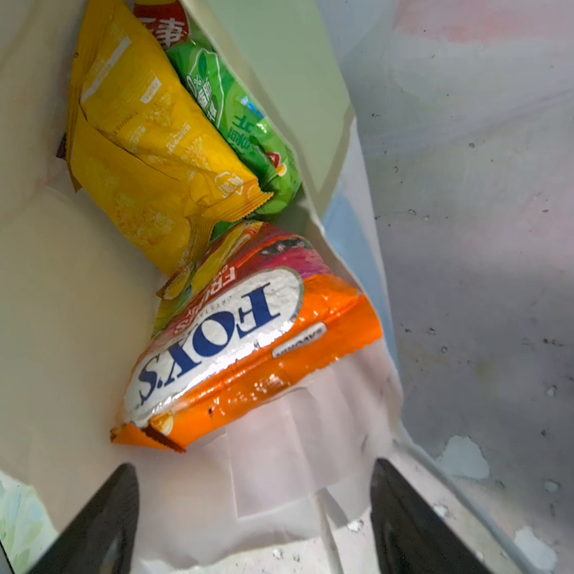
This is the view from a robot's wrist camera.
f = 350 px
> Which side of the multicolour packet at pixel (261, 319) needs a block so the yellow packet at pixel (155, 165) can't slide sideways into it, right or left, from the camera's view?
A) right B) left
B)
> Using column numbers that increase to the right, is the column of the multicolour packet at pixel (261, 319) the smaller number compared with the yellow packet at pixel (155, 165)?
A) no B) yes
A)
> In top-left-origin pixel coordinates, would checking whether the y of the multicolour packet at pixel (261, 319) exceeds the y of the yellow packet at pixel (155, 165) return true?
A) no B) yes
B)
